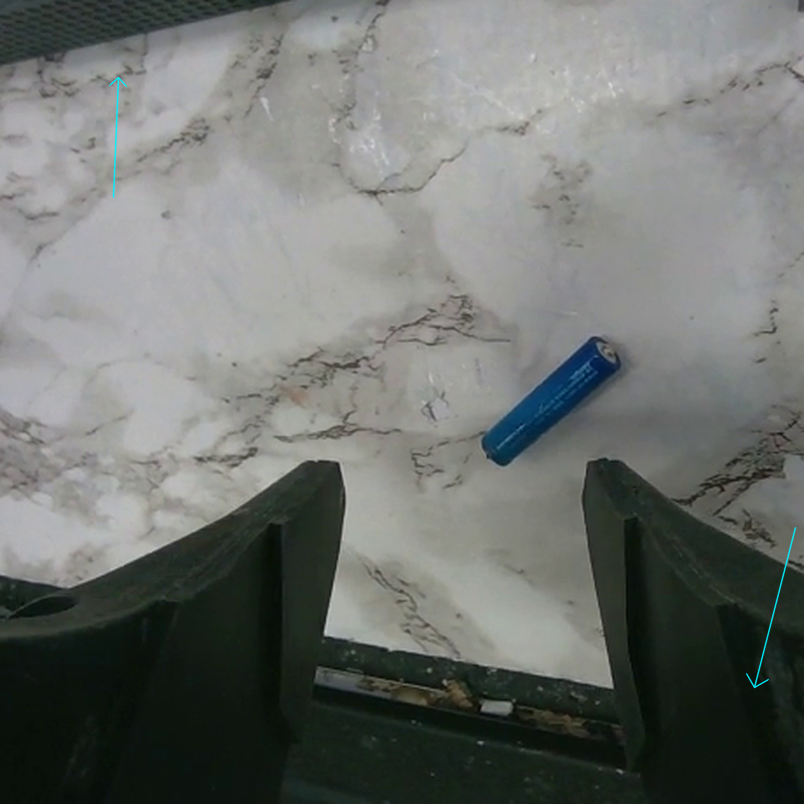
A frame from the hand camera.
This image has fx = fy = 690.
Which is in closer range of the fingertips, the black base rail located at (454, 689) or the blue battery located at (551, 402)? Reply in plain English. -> If you compare the black base rail located at (454, 689) and the blue battery located at (551, 402), the one nearest the gripper jaws is the blue battery.
